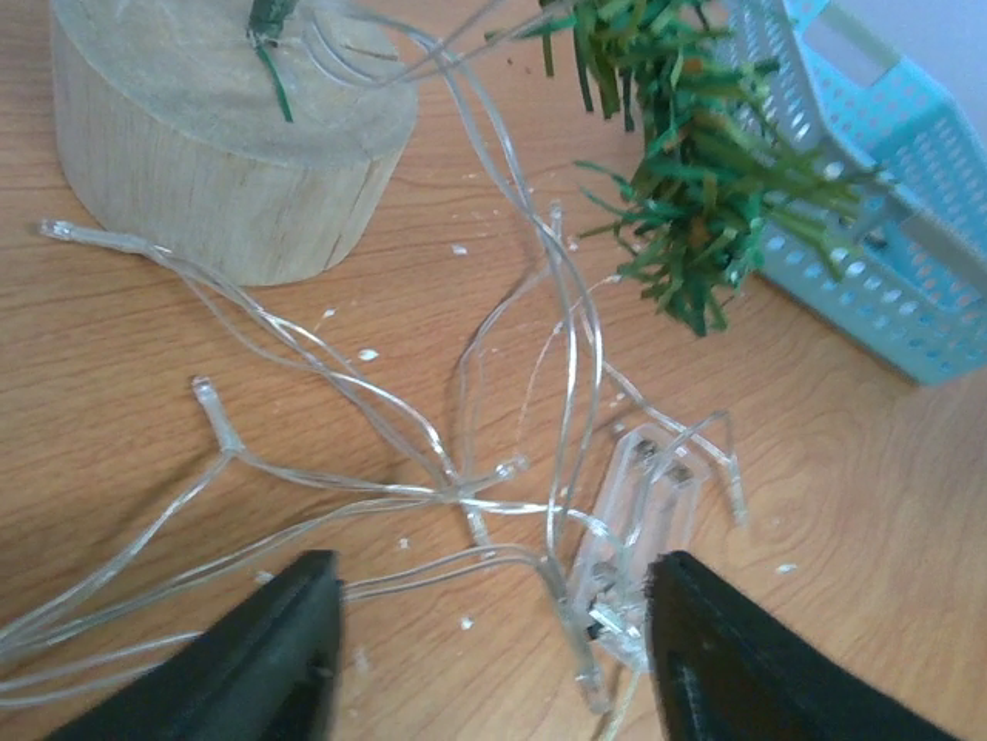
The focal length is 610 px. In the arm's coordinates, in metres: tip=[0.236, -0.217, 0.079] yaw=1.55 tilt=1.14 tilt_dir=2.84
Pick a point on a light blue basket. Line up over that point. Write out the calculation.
Light blue basket: pixel (910, 294)
Going straight down, the gripper lands at: (350, 664)
Gap right in the picture ≈ 0.276 m
Gap up in the picture ≈ 0.206 m
Picture right, in the arm's axes = (cos(yaw), sin(yaw)) = (cos(1.55), sin(1.55)) = (0.021, 1.000)
Picture up, in the arm's axes = (-sin(yaw), cos(yaw)) = (-1.000, 0.021)
Move = gap right · picture right + gap up · picture up = 0.276 · (0.021, 1.000) + 0.206 · (-1.000, 0.021) = (-0.200, 0.280) m
New position = tip + move = (0.236, -0.217) + (-0.200, 0.280) = (0.036, 0.063) m
Length of the move = √((-0.200)² + 0.280²) = 0.344 m
Lined up to begin with (within 0.02 m)? 0.344 ≥ 0.02, so no
